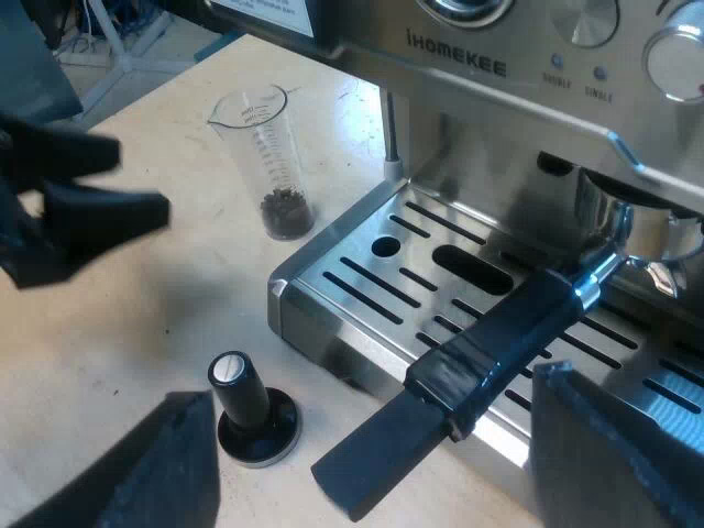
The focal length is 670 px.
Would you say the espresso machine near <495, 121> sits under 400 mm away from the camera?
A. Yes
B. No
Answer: A
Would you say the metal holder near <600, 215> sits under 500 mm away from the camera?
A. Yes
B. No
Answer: A
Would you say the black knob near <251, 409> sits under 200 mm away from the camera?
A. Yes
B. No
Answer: B
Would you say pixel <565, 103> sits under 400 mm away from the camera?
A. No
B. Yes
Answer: B
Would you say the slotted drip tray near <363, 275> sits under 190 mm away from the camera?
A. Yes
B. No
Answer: B
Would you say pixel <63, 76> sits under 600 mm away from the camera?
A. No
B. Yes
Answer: A
